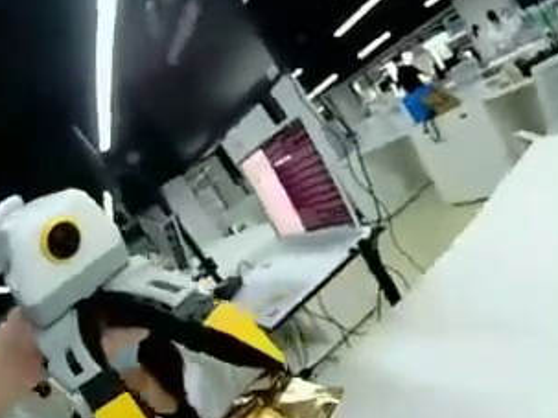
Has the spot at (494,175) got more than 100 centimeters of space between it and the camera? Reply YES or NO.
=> YES
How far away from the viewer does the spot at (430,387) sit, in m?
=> About 0.416 meters
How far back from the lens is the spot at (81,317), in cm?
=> About 20.5 centimeters
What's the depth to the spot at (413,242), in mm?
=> About 2845 millimeters
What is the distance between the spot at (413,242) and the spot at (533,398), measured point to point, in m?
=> About 2.663 meters
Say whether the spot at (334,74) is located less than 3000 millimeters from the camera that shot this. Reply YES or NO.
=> NO
